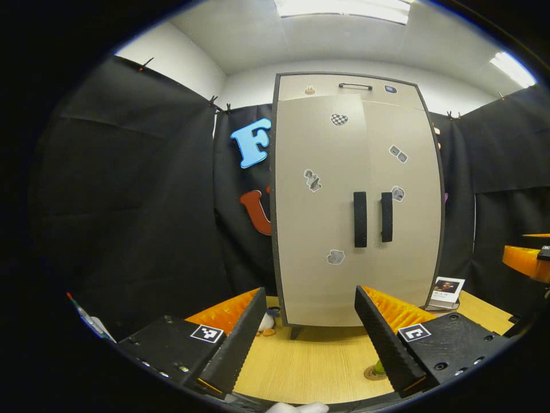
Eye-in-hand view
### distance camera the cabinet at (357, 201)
40.3cm

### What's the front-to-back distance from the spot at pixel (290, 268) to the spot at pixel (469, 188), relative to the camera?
24.5cm

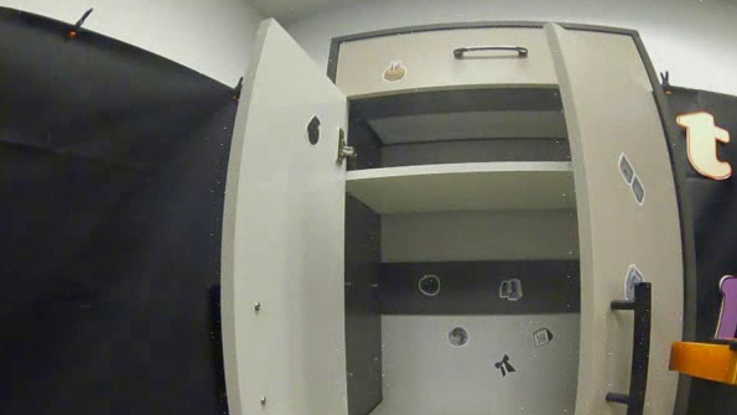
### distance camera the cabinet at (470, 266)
73.5cm

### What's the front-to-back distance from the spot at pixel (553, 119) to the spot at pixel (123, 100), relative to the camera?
20.3cm

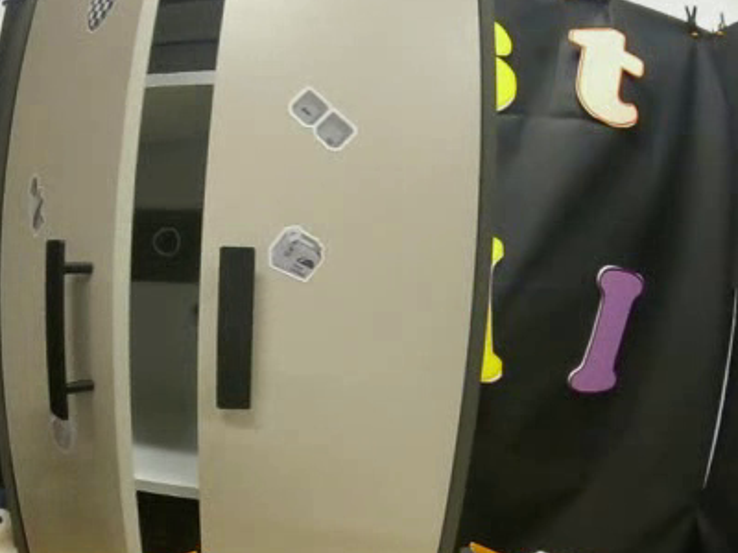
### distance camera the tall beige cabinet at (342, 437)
47.8cm

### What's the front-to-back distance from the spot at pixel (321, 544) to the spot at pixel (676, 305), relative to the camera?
52.8cm

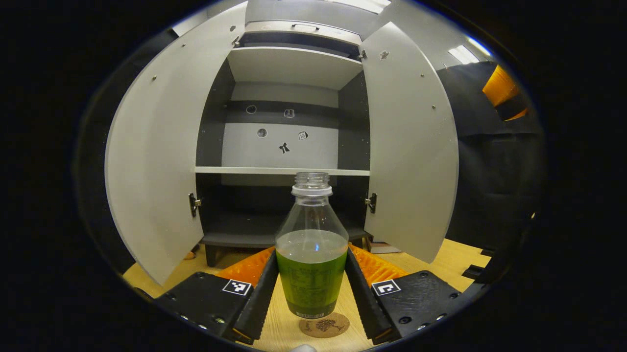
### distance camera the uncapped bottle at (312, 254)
10.1cm

